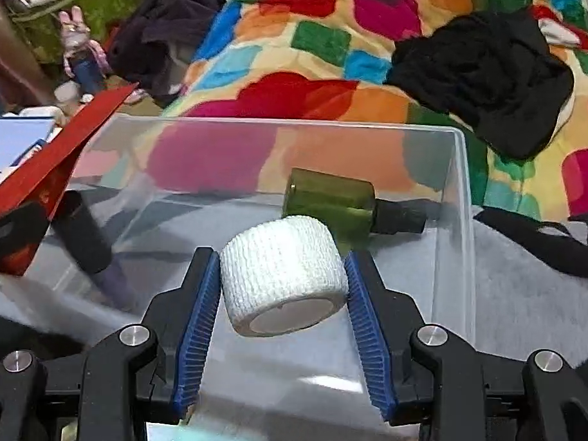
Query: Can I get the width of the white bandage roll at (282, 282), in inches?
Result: 1.4
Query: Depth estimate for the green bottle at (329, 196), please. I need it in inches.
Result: 9.3
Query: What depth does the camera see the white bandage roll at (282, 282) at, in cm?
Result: 10.0
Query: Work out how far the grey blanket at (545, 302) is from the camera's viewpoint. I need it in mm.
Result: 185
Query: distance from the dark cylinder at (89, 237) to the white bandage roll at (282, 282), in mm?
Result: 139
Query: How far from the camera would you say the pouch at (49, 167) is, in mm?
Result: 175
